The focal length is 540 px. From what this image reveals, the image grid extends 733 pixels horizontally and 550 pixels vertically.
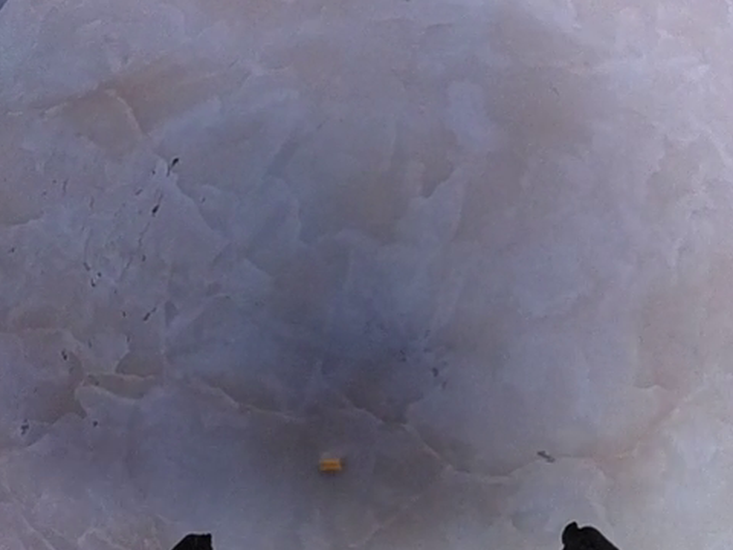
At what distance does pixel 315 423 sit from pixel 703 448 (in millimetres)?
119

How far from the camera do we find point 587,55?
167mm

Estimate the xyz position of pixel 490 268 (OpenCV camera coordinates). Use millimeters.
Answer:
(35, -2, 151)

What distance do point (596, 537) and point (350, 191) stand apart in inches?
4.39

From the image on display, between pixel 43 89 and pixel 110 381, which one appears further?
pixel 43 89

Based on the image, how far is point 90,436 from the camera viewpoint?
0.461ft

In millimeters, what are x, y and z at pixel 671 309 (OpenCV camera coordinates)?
(94, 10, 148)

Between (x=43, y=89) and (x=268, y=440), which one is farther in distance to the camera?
(x=43, y=89)

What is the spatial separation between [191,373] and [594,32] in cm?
17.5

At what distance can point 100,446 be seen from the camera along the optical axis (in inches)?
5.51

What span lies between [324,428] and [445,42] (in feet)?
0.416

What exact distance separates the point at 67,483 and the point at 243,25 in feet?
0.519

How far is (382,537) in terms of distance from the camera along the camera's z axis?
0.443 ft

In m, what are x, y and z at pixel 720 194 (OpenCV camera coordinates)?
(0.121, -0.029, 0.156)

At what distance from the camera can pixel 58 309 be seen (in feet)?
0.487

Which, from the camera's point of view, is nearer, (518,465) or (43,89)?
(518,465)

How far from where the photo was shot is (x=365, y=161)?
157 millimetres

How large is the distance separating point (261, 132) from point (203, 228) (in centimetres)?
3.4

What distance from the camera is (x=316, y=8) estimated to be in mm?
170

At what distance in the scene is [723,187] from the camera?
0.157 meters

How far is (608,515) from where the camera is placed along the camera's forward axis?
13.5 centimetres
